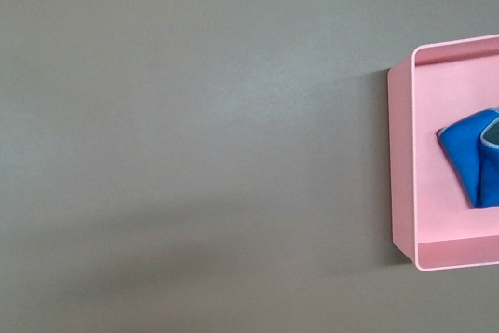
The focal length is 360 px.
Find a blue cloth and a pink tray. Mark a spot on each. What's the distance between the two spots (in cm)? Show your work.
Blue cloth: pixel (472, 143), depth ≈ 56.3 cm
Pink tray: pixel (447, 82), depth ≈ 57.5 cm
Difference across the image ≈ 10.5 cm
Depth difference = 57.5 − 56.3 = 1.2 cm
Total distance = √(difference across the image² + depth difference²) = √(10.5² + 1.2²) = 10.6 cm
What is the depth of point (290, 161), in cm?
61.6
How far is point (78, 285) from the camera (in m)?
0.69
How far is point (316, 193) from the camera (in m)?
0.62
